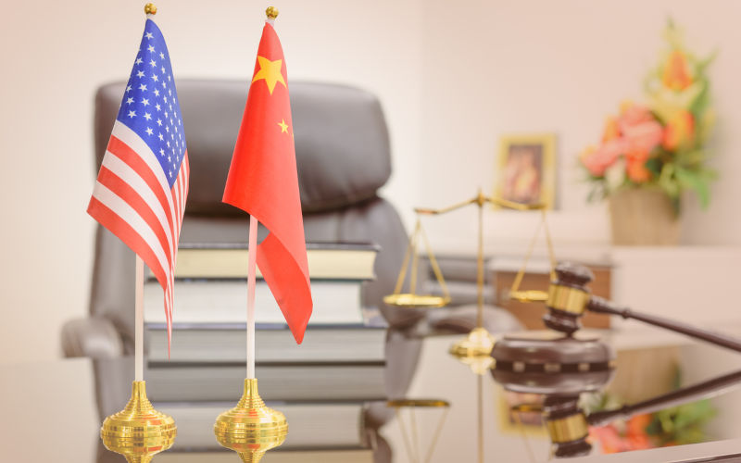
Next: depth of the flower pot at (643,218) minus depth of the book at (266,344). 4.0 ft
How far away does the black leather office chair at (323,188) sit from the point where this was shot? 6.8 ft
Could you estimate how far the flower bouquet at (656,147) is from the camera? 8.4 ft
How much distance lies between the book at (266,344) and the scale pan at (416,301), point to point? 0.7 ft
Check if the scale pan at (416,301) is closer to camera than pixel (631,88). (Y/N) Y
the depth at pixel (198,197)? 6.6 ft
